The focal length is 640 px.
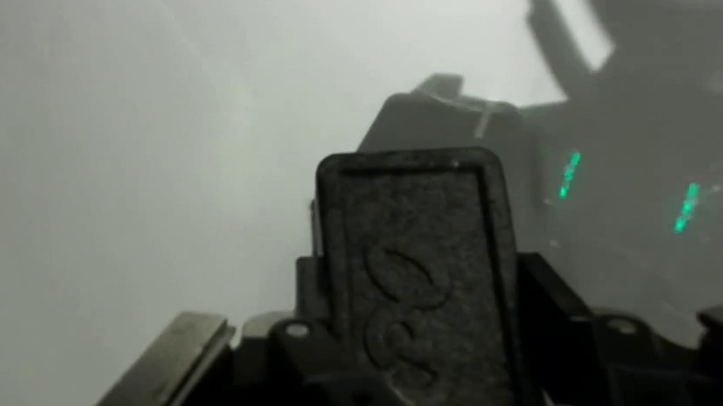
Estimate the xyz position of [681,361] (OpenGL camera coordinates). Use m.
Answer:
(0.062, -0.031, -0.128)

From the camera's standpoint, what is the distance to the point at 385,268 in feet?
0.507

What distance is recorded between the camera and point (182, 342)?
0.113 meters

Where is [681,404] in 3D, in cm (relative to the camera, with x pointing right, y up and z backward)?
(4.7, -3.0, -9.8)

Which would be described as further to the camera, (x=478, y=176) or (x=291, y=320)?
(x=478, y=176)

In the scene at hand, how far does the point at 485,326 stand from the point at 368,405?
6.4 centimetres

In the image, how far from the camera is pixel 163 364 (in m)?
0.107

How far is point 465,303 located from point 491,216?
0.026m

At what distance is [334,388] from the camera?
0.096 meters

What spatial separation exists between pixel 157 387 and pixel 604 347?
0.080 m

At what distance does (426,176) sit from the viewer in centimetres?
17.0

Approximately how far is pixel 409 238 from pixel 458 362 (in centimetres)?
3.3

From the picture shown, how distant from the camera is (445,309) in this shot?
0.151 metres

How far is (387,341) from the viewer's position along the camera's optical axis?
146mm

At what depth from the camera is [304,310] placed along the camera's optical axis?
13.6 cm

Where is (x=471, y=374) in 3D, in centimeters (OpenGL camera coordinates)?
(2.4, -3.9, -14.4)

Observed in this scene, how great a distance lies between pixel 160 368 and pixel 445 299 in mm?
72

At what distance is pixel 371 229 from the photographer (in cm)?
16.0
